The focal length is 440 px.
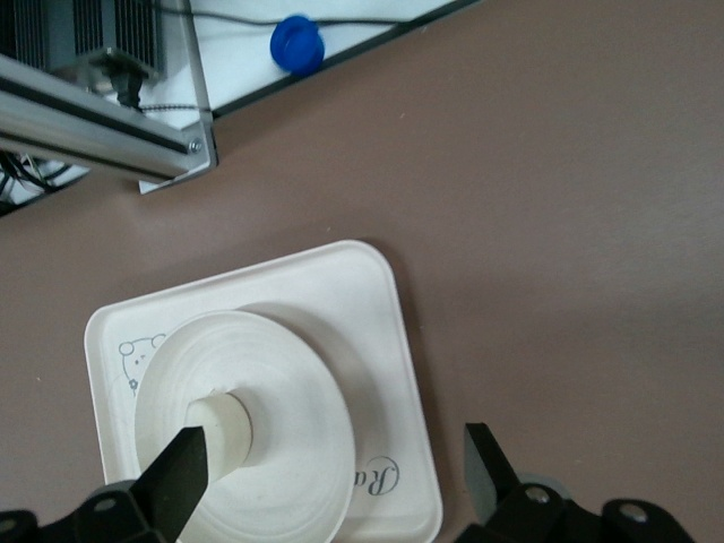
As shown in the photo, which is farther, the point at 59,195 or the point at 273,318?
the point at 59,195

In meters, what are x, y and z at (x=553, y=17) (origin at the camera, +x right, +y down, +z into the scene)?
(0.121, -0.164, 0.278)

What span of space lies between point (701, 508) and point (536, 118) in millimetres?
251

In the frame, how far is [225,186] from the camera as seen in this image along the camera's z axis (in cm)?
36.6

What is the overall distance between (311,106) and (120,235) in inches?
8.70

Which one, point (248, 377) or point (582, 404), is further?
point (248, 377)

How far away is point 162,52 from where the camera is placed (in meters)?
0.372

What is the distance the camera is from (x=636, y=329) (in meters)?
0.261

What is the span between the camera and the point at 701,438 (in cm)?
24.9

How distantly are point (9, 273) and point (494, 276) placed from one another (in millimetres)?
497

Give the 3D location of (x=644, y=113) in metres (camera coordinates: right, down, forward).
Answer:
(0.167, -0.096, 0.260)

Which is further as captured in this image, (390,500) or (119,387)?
(119,387)

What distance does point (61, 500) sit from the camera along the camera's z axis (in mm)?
434

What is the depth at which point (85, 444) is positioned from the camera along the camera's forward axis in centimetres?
42.2

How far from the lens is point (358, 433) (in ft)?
1.045

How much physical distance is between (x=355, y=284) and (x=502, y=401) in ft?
0.418

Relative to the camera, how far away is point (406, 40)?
1.024ft
